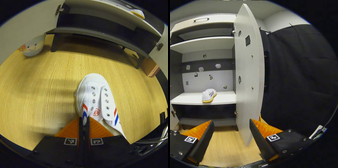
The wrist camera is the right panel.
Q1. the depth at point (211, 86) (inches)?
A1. Point (211, 86) sits about 23.3 in away.

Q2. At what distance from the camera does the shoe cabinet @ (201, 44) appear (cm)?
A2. The camera is 35.8 cm from the shoe cabinet @ (201, 44).

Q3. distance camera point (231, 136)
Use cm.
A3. Its depth is about 42.1 cm.

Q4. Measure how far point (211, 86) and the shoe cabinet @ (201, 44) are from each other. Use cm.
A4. 43.2 cm or so.

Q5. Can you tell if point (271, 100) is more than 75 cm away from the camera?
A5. yes

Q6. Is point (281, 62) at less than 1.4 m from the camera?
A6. yes

